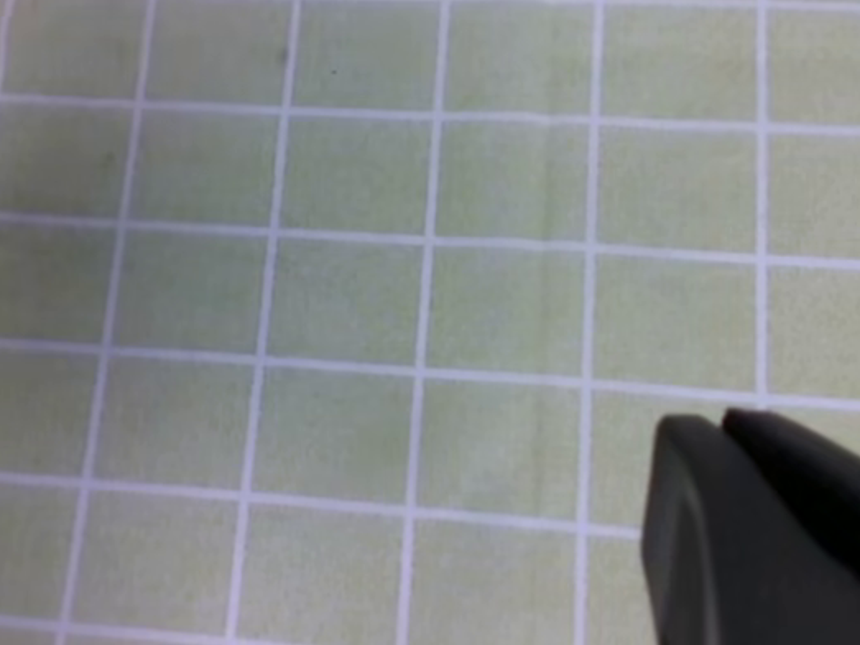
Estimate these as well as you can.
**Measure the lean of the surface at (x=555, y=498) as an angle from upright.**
90°

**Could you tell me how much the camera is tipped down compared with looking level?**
80°

